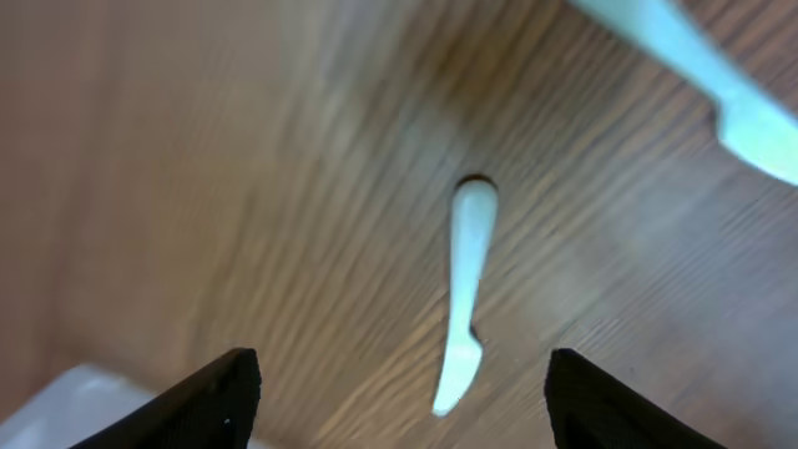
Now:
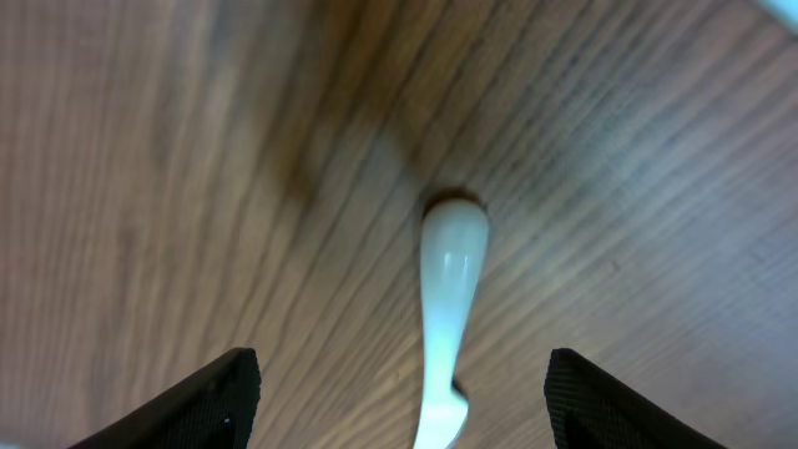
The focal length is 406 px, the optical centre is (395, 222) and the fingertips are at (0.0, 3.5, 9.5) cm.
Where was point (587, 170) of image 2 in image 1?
[565, 162]
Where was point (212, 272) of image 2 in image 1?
[304, 231]
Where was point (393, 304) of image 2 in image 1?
[430, 260]
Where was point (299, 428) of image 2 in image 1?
[347, 371]
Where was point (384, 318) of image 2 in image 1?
[423, 271]
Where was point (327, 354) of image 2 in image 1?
[376, 303]
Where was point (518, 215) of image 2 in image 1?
[518, 193]
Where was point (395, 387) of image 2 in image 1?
[427, 333]
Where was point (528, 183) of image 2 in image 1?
[525, 171]
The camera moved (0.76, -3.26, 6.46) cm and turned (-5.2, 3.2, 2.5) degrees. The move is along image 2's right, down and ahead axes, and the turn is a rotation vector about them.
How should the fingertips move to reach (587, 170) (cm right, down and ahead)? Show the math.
In image 1: (565, 162)
Lens distortion: small
Corrected for the turn = (565, 162) rotated by (5.2, -3.2, -2.5) degrees = (538, 119)
Shift in y = 119 - 170 = -51 px
Pixels from centre = 119 - 222 = -103 px
Depth = (focal length * move down - pixels from centre * move ahead) / shift = (406 * (-3.26) - (-103) * 6.46) / (-51) = (-1323.56 - (-665.38)) / (-51) = -658.18 / (-51) = 12.9 cm
Right of the camera = (x - centre x) * depth / focal length = (587 - 395) * 12.9 / 406 = 6.1 cm
Down from the camera = (y - centre y) * depth / focal length = (170 - 222) * 12.9 / 406 = -1.7 cm
Offset = (right, down, depth) - fingertips = (6.1, -1.7, 12.9) - (0.0, 3.5, 9.5) = (6.1, -5.2, 3.4) cm
Would the fingertips close on that exact spot? no
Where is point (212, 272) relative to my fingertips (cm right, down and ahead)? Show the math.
In image 1: (304, 231)
Lens distortion: small
Corrected for the turn = (304, 231) rotated by (5.2, -3.2, -2.5) degrees = (279, 199)
Shift in y = 199 - 272 = -73 px
Pixels from centre = 199 - 222 = -23 px
Depth = (focal length * move down - pixels from centre * move ahead) / shift = (406 * (-3.26) - (-23) * 6.46) / (-73) = (-1323.56 - (-148.58)) / (-73) = -1174.98 / (-73) = 16.1 cm
Right of the camera = (x - centre x) * depth / focal length = (212 - 395) * 16.1 / 406 = -7.3 cm
Down from the camera = (y - centre y) * depth / focal length = (272 - 222) * 16.1 / 406 = 2.0 cm
Offset = (right, down, depth) - fingertips = (-7.3, 2.0, 16.1) - (0.0, 3.5, 9.5) = (-7.3, -1.5, 6.6) cm
Would the fingertips close on that exact spot? no
